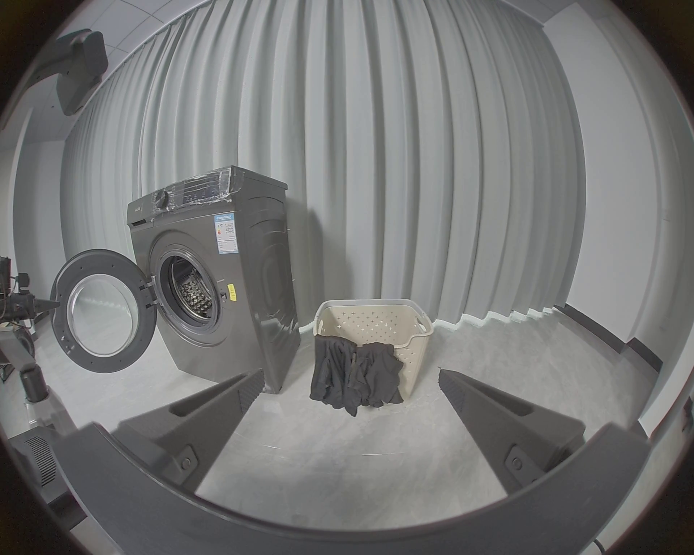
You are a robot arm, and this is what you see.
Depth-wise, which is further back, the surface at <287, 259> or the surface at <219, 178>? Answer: the surface at <287, 259>
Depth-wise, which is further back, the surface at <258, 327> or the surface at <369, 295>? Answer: the surface at <369, 295>
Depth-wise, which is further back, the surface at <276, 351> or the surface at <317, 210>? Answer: the surface at <317, 210>
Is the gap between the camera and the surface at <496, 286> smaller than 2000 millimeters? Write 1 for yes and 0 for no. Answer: 1
